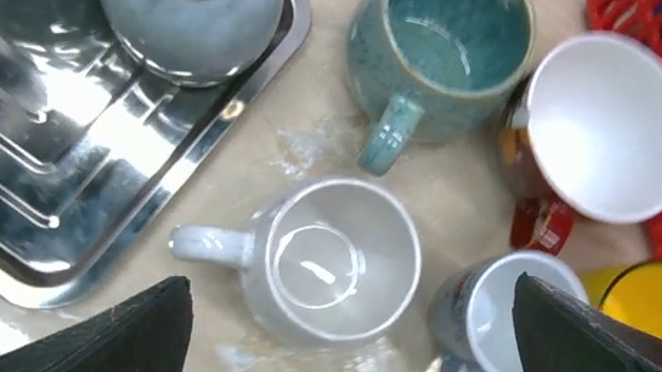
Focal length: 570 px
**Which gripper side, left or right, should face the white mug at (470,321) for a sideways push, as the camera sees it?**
Right.

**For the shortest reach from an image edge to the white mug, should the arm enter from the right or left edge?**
Right.

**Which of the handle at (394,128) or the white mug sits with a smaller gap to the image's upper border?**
The handle.

